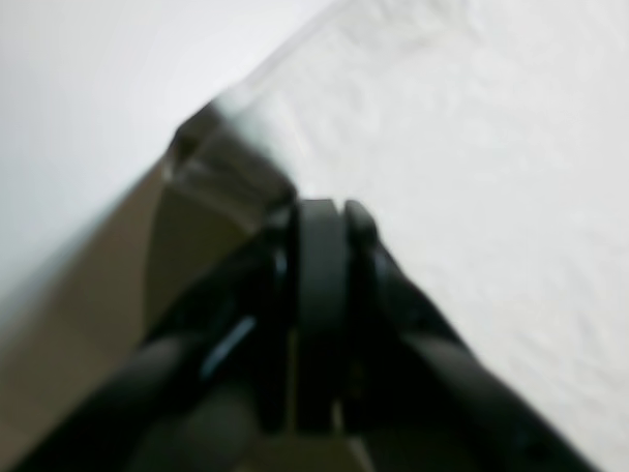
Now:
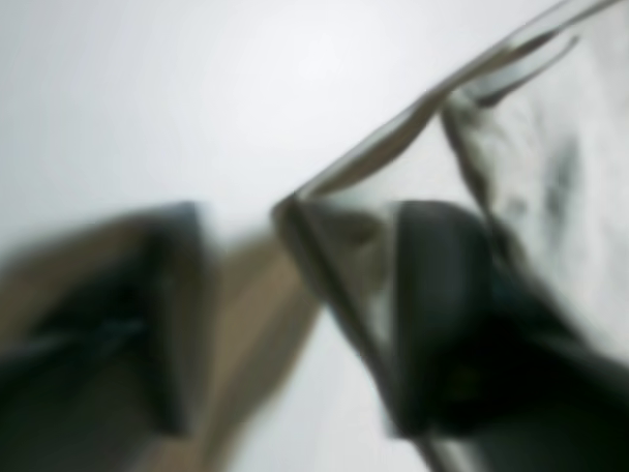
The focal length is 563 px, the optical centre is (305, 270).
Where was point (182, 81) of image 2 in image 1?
[144, 37]
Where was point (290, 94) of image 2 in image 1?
[213, 38]
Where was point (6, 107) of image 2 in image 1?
[44, 59]
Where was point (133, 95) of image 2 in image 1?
[116, 48]
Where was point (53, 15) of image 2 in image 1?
[62, 8]
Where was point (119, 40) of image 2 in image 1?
[102, 19]
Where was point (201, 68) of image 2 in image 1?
[154, 30]
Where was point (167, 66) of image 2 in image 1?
[133, 30]
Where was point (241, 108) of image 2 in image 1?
[184, 49]
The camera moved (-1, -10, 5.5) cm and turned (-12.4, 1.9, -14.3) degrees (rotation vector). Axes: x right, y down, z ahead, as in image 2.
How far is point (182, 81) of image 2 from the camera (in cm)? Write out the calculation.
In image 1: (144, 37)
Lens distortion: small
Corrected for the turn = (144, 37) rotated by (12.4, -1.9, 14.3) degrees = (189, -167)
Parallax in y = -167 - 81 = -248 px
Pixels from centre = -167 - 270 = -437 px
Depth = (focal length × move down - pixels from centre × move ahead) / parallax = (563 × (-10) - (-437) × 5.5) / (-248) = (-5630 - (-2403.5)) / (-248) = -3226.5 / (-248) = 13.0 cm
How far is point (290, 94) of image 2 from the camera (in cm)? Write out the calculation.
In image 1: (213, 38)
Lens distortion: small
Corrected for the turn = (213, 38) rotated by (12.4, -1.9, 14.3) degrees = (266, -143)
Parallax in y = -143 - 94 = -237 px
Pixels from centre = -143 - 270 = -413 px
Depth = (focal length × move down - pixels from centre × move ahead) / parallax = (563 × (-10) - (-413) × 5.5) / (-237) = (-5630 - (-2271.5)) / (-237) = -3358.5 / (-237) = 14.2 cm
